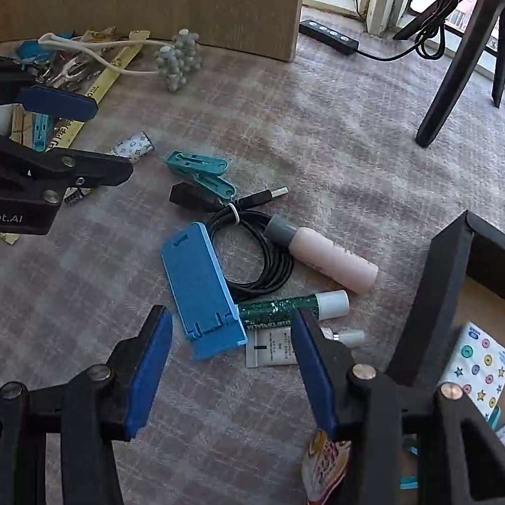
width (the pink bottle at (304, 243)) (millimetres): 18
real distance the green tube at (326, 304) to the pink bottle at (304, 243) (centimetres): 4
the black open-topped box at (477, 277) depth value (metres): 0.16
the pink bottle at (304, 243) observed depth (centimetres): 17
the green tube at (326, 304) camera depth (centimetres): 16
